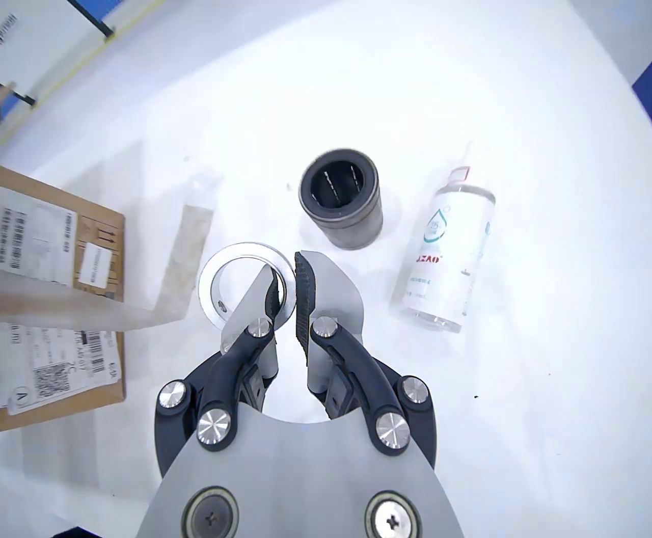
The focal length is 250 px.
Which of the spot at pixel x=92, y=167 or the spot at pixel x=379, y=247 is the shorter distance from the camera? Return JSON.

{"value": "spot at pixel x=379, y=247"}

Which of the spot at pixel x=143, y=345 or the spot at pixel x=556, y=378 is the shorter distance from the camera? Return JSON.

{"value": "spot at pixel x=556, y=378"}

Could you check if the spot at pixel x=185, y=153 is closer to the camera than 75 cm? Return JSON.

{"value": true}

